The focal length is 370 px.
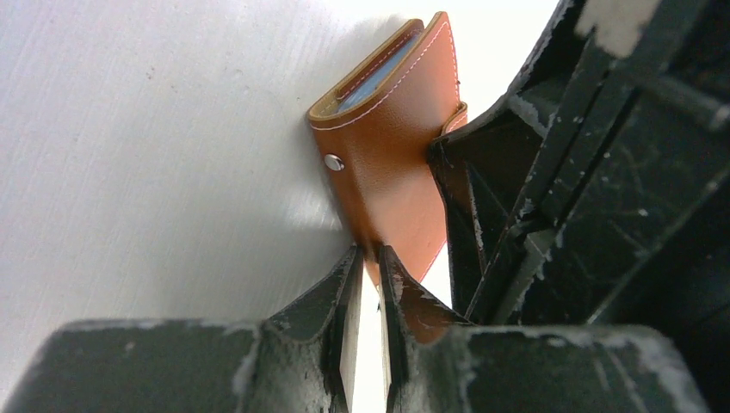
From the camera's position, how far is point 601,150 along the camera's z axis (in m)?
0.052

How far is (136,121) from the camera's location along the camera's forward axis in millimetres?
72

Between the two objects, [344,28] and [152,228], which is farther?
[344,28]

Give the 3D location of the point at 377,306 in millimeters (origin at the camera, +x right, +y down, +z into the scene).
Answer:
(3, 48, 178)

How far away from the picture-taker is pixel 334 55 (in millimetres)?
112

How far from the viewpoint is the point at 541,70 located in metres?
0.069

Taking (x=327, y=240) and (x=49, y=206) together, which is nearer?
(x=49, y=206)

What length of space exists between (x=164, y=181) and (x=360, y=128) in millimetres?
58

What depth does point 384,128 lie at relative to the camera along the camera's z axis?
0.411 ft

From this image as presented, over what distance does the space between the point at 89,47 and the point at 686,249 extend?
90 millimetres

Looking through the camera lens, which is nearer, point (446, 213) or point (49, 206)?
point (49, 206)

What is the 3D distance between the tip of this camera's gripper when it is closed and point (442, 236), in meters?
0.054

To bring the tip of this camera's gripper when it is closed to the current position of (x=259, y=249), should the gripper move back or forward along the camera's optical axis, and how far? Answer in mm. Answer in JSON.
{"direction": "back", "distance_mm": 42}

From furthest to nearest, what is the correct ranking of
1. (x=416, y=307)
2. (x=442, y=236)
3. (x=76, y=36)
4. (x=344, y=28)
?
1. (x=442, y=236)
2. (x=344, y=28)
3. (x=416, y=307)
4. (x=76, y=36)

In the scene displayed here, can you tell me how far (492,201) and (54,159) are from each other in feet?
0.323

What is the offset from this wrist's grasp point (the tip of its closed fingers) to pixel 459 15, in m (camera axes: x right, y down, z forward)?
(0.043, -0.108, 0.024)

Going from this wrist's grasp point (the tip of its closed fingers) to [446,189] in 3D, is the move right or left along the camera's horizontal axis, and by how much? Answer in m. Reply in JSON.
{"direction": "right", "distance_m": 0.031}

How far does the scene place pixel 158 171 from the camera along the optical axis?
0.078 m

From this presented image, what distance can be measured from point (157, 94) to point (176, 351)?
0.060 metres

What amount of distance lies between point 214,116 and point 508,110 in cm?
6.7

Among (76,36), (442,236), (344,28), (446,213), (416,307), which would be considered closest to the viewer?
(76,36)

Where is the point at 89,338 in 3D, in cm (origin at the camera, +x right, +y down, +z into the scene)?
(-2.5, 1.2, 3.3)

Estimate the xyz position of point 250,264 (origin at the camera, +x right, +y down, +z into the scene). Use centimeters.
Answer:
(-3.4, 1.6, 10.5)

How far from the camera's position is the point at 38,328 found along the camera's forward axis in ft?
0.220

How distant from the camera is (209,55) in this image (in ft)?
0.264

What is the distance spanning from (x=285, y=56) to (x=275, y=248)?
0.054 metres

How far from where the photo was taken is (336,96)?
114mm
